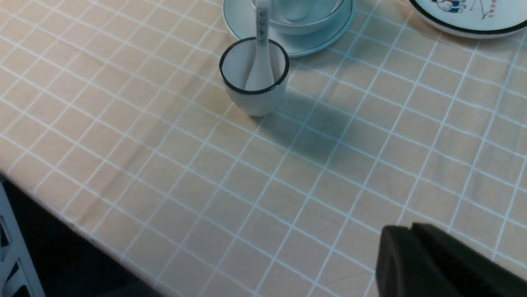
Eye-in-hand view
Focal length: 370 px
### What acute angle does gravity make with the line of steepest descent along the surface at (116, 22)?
90°

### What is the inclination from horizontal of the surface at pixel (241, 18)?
15°

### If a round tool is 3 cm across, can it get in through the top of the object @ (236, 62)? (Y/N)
Y

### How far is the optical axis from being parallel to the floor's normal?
26°

